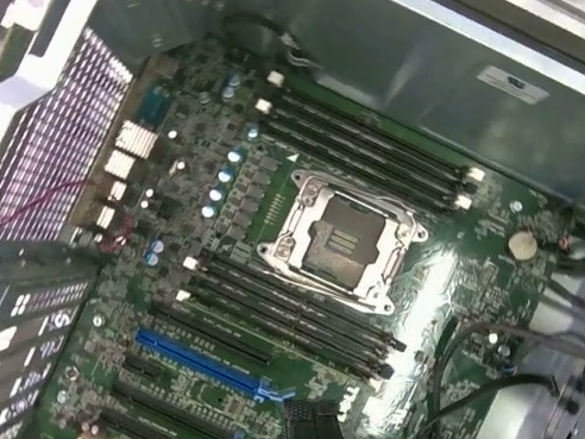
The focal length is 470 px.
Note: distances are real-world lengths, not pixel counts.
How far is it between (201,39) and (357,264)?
0.193 meters

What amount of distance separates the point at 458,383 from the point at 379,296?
0.083 m

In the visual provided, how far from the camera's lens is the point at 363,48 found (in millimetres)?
252

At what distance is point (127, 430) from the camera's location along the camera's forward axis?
12.34 inches

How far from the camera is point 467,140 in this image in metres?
0.313

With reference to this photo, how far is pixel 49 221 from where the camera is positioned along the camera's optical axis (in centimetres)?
27.1

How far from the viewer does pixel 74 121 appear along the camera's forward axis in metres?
0.252

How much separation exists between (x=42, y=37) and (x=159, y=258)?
6.55 inches

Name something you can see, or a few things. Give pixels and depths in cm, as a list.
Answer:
- socket [340, 242]: 32.7 cm

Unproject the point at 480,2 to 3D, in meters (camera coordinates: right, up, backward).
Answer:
(0.072, 0.083, -0.183)

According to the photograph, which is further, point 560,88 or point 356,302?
point 356,302

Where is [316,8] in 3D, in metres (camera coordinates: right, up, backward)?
(0.012, 0.102, -0.233)

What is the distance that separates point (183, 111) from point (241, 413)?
0.707ft

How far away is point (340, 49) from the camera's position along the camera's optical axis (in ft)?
0.880

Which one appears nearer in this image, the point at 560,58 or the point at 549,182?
the point at 560,58

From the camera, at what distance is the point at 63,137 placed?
0.246m

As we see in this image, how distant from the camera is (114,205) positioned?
12.33 inches
